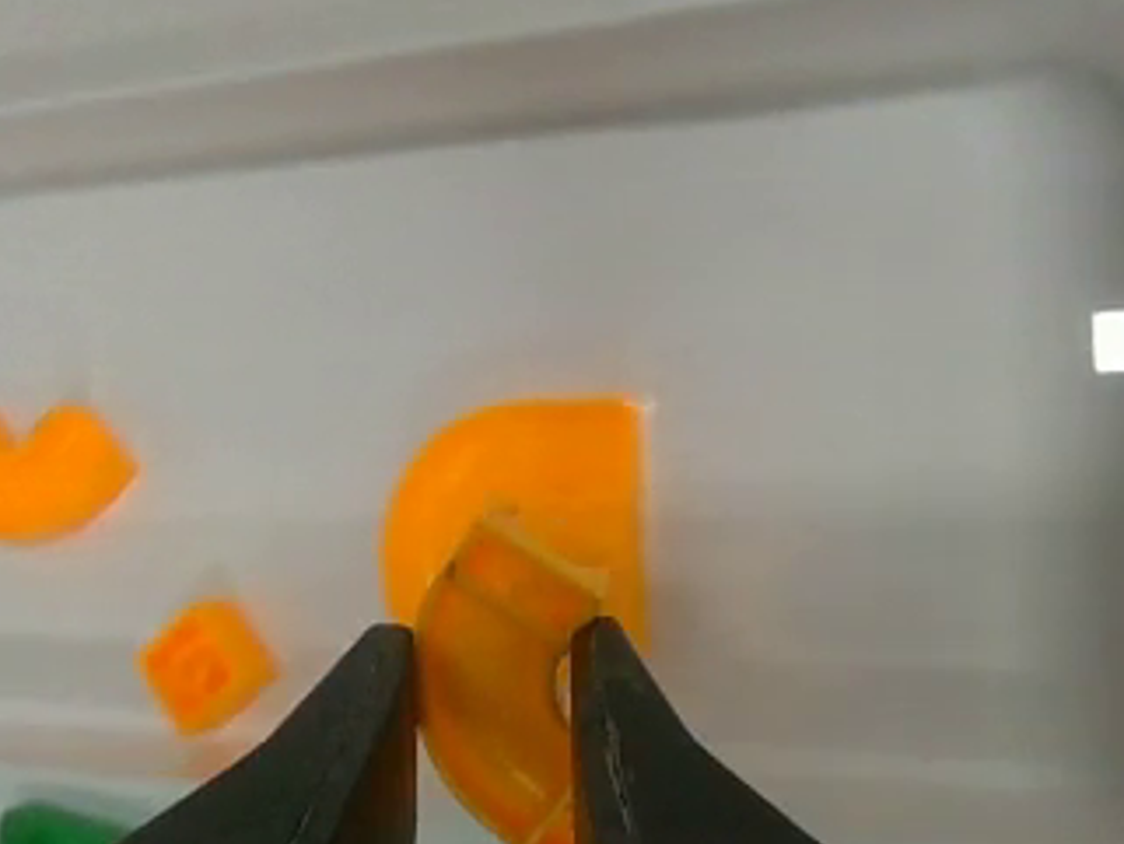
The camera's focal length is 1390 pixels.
### Compared with the orange brick at <208, 663>, which side is the curved orange lego at <5, 488> on in the image, left or right?
left

### With respect to the picture, does the curved orange lego at <5, 488> head down or up to reach the orange brick at <208, 663>?
down

### Is the orange brick at <208, 663> too wide to fit between gripper fingers that open to 0.8cm?
yes

